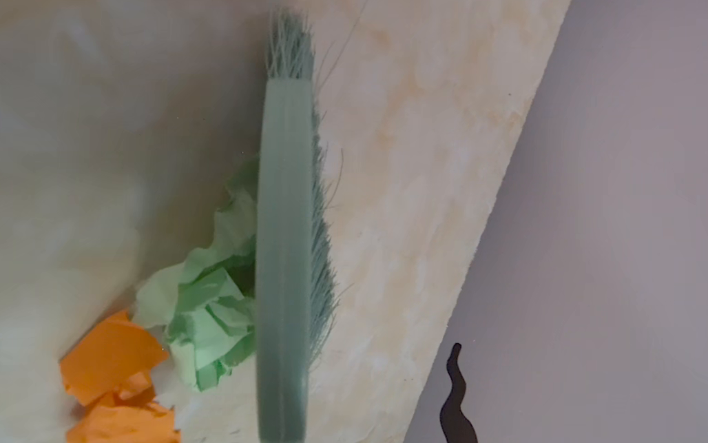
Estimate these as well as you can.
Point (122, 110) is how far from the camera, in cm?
about 11.8 cm
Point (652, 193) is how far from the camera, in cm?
about 38.7 cm
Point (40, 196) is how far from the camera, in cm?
about 10.6 cm
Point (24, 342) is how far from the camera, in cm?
about 11.1 cm
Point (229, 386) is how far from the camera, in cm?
about 18.2 cm
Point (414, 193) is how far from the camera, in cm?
about 26.4 cm
